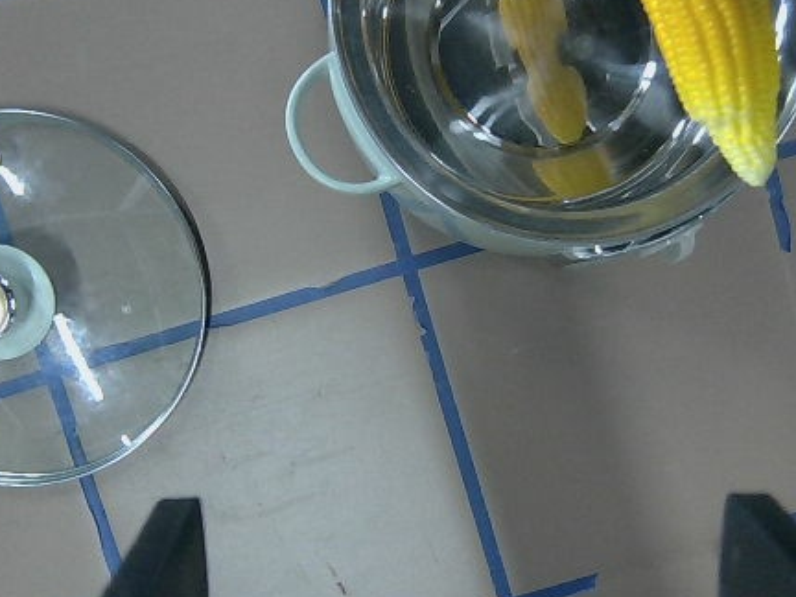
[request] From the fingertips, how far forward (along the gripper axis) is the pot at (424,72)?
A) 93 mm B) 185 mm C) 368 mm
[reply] C
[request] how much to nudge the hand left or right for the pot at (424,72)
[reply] 6 mm to the left
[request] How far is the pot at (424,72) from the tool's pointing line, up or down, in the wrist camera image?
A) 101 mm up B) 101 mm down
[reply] A
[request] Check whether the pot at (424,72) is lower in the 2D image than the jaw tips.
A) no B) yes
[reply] A
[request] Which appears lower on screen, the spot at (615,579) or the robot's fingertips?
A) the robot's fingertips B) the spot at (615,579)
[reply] B
